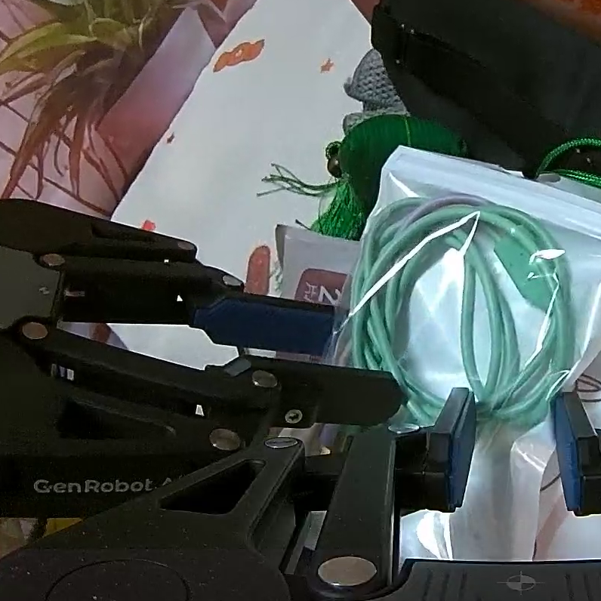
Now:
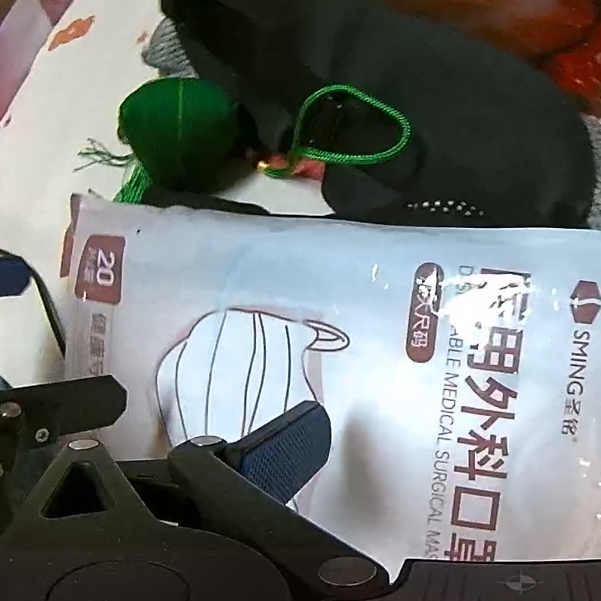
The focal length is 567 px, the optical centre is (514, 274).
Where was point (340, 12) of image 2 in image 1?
[587, 67]
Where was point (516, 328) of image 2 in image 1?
out of view
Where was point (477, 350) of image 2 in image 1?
out of view
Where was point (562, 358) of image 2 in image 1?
out of view
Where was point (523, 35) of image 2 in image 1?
out of view
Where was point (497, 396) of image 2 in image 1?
out of view
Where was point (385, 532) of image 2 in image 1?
out of view
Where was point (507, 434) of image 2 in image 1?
out of view
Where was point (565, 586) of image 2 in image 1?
on the gripper
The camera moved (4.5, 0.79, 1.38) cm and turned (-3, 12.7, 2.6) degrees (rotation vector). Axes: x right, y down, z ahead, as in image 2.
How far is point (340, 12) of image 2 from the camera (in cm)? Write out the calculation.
In image 1: (587, 67)
Lens distortion: too large to triangulate
Depth by eye ≈ 19.2 cm
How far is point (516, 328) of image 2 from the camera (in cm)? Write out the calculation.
In image 1: out of view, so can't triangulate
Depth by eye ≈ 17.1 cm
